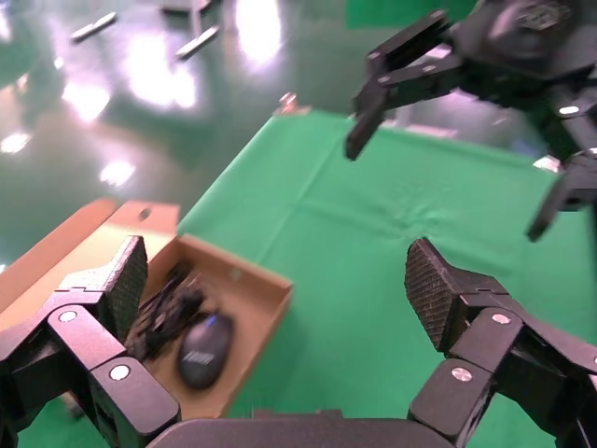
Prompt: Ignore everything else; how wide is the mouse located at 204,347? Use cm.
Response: roughly 6 centimetres

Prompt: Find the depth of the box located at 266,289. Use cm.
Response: Around 55 centimetres.

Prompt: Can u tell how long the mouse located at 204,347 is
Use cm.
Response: Approximately 9 centimetres.

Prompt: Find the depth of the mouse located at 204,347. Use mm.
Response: It's about 481 millimetres away.

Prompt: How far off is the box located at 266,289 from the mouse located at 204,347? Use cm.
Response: Estimated: 12 centimetres.

